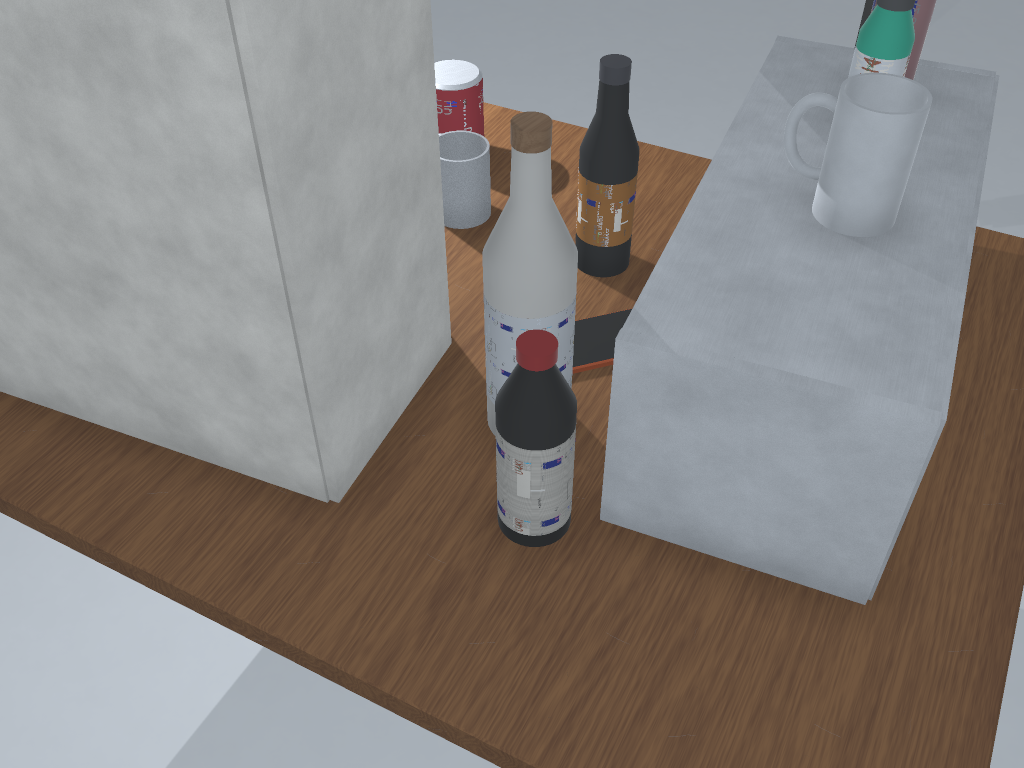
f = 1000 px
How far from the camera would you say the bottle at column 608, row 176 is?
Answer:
Approx. 988 mm.
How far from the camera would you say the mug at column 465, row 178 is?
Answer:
Approx. 1097 mm.
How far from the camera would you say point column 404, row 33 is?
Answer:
Approx. 735 mm.
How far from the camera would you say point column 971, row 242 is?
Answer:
Approx. 778 mm.
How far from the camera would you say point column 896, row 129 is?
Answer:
Approx. 720 mm.
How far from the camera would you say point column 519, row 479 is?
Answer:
Approx. 759 mm.
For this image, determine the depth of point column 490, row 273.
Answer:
Approx. 779 mm.
